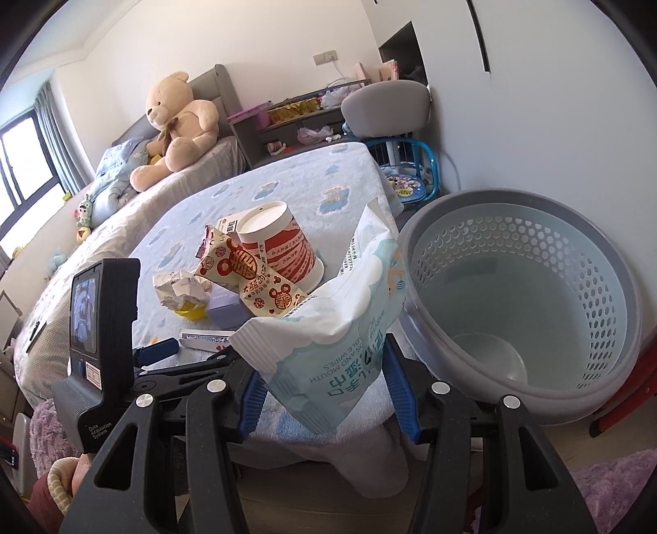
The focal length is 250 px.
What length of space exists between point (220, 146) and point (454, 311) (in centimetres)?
160.5

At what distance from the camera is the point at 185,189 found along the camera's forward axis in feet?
3.297

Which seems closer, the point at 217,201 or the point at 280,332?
the point at 280,332

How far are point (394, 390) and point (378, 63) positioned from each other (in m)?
2.068

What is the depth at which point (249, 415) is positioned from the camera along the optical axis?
7.3 centimetres

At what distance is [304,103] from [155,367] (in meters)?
1.830

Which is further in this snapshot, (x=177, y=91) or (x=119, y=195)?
(x=119, y=195)

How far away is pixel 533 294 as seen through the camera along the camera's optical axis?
0.275 meters

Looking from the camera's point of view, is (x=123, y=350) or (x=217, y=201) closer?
(x=123, y=350)

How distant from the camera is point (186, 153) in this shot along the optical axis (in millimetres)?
1062

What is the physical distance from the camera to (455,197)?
24.9 cm

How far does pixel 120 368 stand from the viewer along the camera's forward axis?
0.097 meters

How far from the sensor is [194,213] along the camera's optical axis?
577mm

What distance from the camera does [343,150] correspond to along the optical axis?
1.879 ft

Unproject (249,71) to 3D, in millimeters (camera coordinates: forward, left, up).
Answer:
(1419, 625, 1588)

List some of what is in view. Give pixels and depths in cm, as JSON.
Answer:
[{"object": "wipes pack", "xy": [329, 341], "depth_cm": 8.7}]

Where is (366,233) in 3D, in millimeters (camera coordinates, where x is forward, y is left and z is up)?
(124, -18, 21)

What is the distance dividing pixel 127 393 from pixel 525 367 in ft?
1.621
